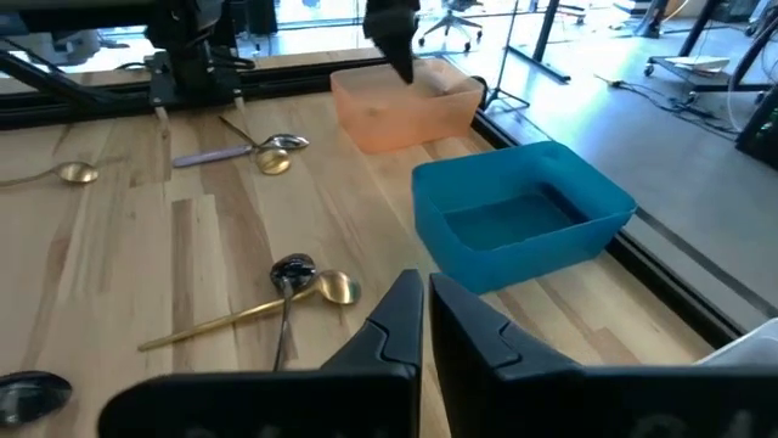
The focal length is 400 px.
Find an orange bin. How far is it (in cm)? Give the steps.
Location: (395, 114)
Opposite edges: (338, 114), (480, 95)
Size in pixels = √((480 − 338)² + (114 − 95)²) = 143 px
Physical size ≈ 19.4 cm
Distance = focal length × physical size ÷ size in pixels = 400 × 19.4 ÷ 143 = 54.3 cm
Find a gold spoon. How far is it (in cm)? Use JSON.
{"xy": [331, 284], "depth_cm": 34.4}
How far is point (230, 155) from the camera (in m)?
0.491
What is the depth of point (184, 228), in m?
0.394
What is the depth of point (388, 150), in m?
0.525
